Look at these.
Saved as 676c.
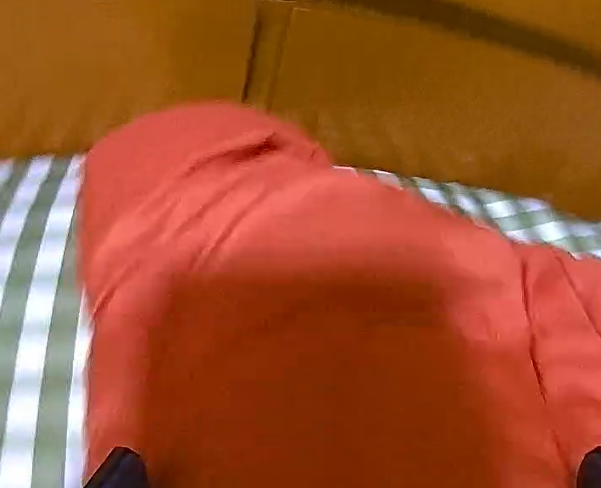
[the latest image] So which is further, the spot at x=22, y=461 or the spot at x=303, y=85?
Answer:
The spot at x=303, y=85
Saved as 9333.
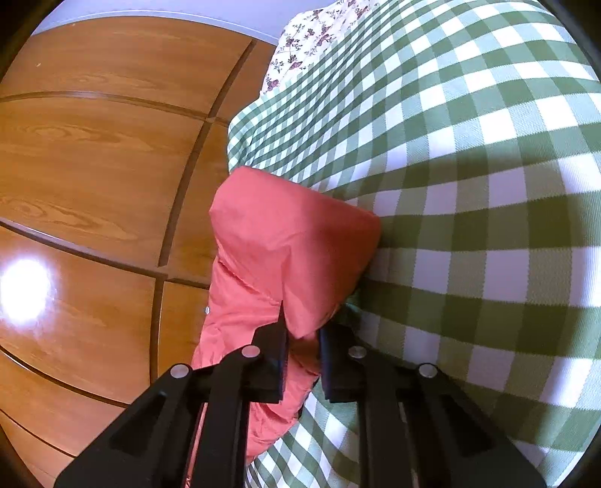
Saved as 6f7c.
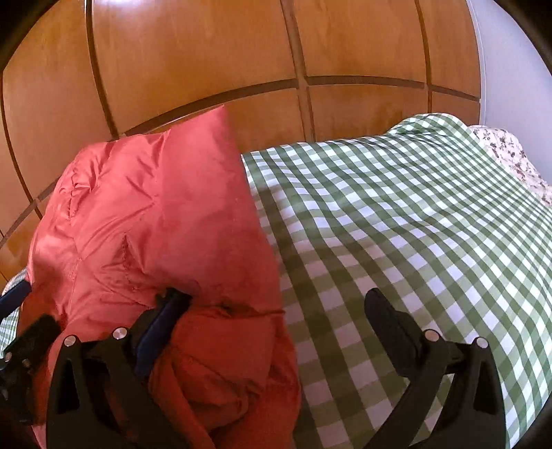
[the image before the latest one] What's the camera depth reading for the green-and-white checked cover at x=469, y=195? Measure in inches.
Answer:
Approximately 2.7in
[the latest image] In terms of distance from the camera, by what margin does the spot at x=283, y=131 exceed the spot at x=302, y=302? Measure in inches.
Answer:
Approximately 10.0in
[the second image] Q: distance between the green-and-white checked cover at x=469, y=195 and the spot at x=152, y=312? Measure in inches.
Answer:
Approximately 20.2in
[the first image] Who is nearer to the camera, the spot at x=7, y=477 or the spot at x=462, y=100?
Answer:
The spot at x=7, y=477
